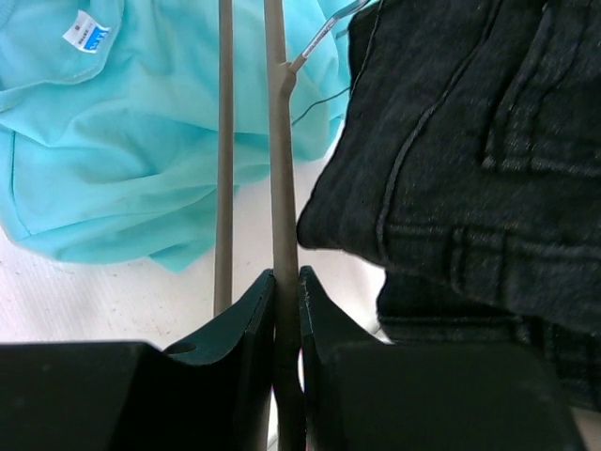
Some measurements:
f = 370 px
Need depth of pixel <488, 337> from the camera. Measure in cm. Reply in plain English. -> The camera is 11.7 cm from pixel <488, 337>.
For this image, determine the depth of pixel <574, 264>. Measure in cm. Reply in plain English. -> I'd estimate 7.1 cm.
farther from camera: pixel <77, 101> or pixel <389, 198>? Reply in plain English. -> The more distant is pixel <77, 101>.
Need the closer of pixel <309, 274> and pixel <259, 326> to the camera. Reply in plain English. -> The closer one is pixel <259, 326>.
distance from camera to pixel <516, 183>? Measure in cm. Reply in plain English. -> The camera is 7.8 cm from pixel <516, 183>.
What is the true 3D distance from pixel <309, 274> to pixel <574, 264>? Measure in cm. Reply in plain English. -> roughly 8.0 cm
